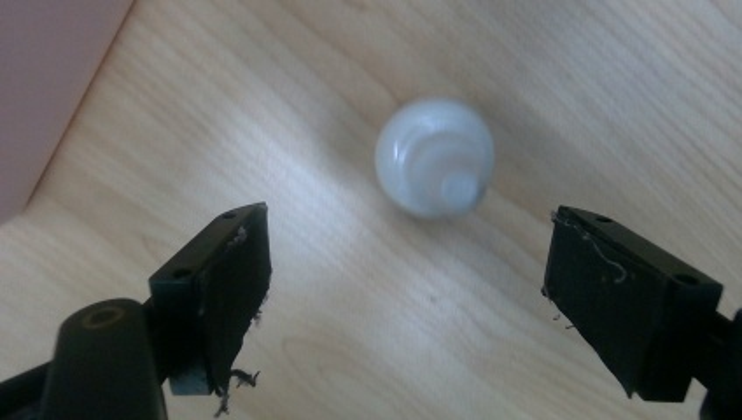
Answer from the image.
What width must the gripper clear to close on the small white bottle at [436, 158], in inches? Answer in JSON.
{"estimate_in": 1.8}
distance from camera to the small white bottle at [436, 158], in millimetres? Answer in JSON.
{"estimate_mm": 145}
